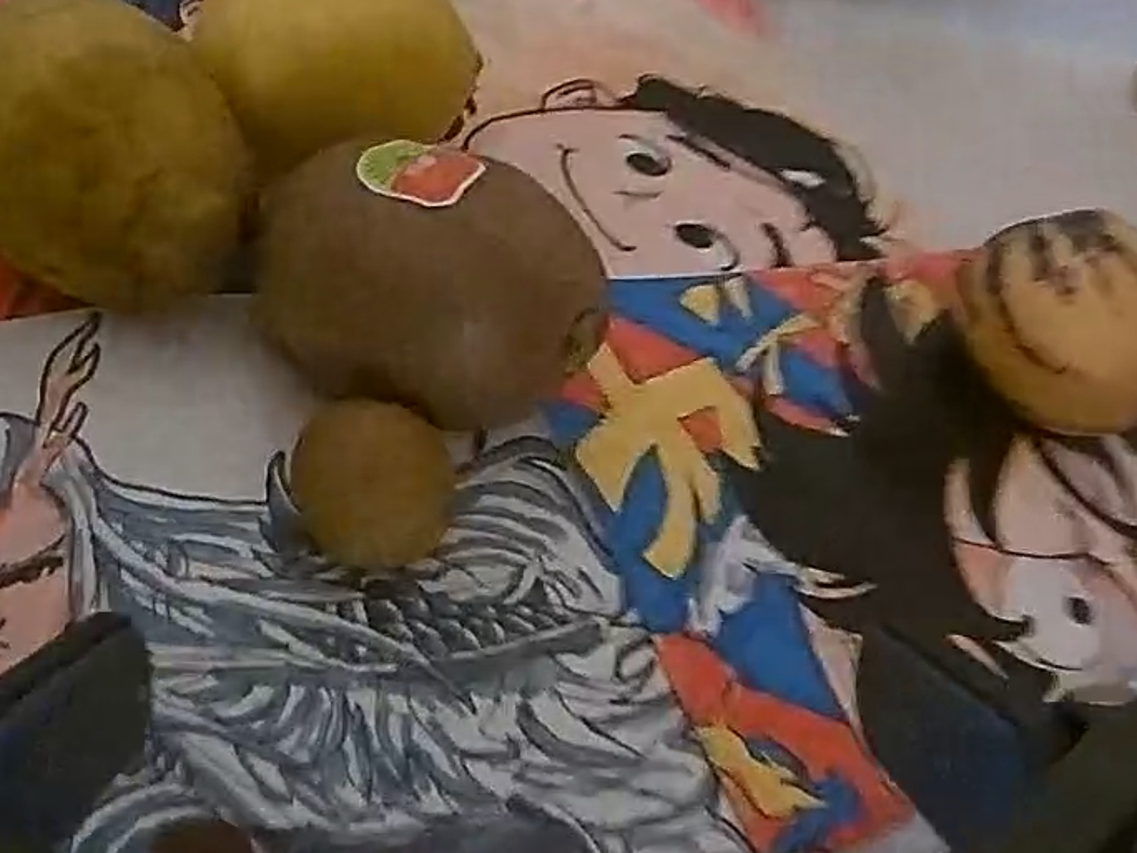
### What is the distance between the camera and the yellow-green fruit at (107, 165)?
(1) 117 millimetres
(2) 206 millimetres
(2) 206 millimetres

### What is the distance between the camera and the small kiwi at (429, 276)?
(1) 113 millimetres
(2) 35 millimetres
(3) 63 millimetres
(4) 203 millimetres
(4) 203 millimetres

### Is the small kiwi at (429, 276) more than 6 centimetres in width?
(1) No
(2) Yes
(1) No

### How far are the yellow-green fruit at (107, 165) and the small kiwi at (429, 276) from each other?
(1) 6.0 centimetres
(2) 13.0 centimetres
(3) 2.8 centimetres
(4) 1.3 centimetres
(1) 6.0 centimetres

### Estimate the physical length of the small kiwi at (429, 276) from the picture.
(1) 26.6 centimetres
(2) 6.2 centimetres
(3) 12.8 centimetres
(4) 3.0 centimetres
(2) 6.2 centimetres

